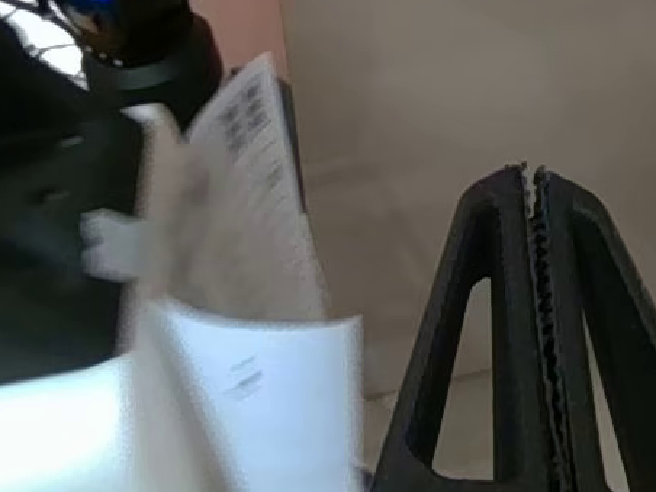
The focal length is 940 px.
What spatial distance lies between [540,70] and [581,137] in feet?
0.323

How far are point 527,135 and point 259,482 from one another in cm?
69.4

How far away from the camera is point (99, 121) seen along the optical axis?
10.78 inches

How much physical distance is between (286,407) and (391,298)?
792 mm

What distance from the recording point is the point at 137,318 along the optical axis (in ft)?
0.790

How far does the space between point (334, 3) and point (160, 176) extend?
1.726 feet

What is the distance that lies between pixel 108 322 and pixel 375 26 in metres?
0.601

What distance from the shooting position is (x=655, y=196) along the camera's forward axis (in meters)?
0.974

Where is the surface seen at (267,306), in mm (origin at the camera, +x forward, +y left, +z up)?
(361, 23, -23)

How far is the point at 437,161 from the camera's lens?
2.956 ft

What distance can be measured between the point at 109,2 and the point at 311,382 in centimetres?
32.7

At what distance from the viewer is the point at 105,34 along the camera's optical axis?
20.75 inches

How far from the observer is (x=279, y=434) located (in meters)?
0.247

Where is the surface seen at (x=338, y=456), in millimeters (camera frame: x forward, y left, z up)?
(252, -3, -57)

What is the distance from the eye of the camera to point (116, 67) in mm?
556

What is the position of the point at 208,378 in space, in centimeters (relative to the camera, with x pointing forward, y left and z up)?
(24.7, 3.1, -3.4)

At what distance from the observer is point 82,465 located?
0.226m

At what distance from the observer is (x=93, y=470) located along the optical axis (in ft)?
0.744
